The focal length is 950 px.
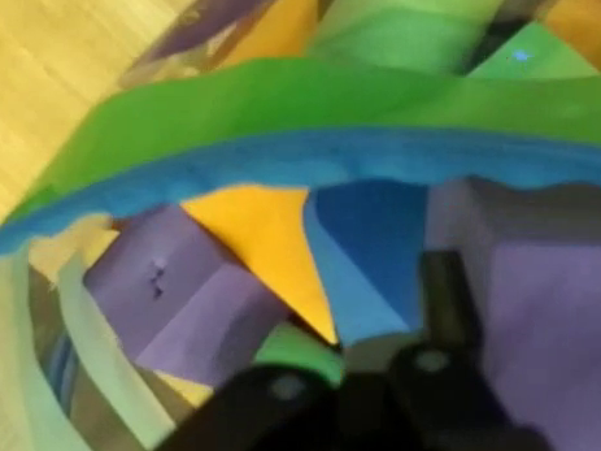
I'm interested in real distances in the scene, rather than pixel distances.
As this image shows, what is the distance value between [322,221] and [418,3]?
0.06 metres

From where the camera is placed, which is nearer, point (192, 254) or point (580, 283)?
point (580, 283)

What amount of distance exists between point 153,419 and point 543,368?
0.618ft

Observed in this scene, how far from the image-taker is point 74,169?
164 mm

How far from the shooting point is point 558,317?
0.14m

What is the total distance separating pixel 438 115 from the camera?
0.14 meters

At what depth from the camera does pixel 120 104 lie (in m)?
0.18

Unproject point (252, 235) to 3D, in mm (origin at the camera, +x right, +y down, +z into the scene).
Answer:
(-12, 3, 253)

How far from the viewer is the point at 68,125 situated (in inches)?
20.49

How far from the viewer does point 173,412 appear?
1.011ft

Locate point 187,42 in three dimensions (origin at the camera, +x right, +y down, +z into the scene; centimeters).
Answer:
(-2.2, -3.6, 18.9)

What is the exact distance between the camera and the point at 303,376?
120 mm

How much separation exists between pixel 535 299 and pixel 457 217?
0.03m

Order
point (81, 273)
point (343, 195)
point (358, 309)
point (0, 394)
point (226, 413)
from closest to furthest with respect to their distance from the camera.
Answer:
point (226, 413), point (343, 195), point (358, 309), point (0, 394), point (81, 273)

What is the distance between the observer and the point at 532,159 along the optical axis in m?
0.13

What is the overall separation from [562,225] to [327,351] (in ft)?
0.41

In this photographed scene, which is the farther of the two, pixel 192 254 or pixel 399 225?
pixel 192 254
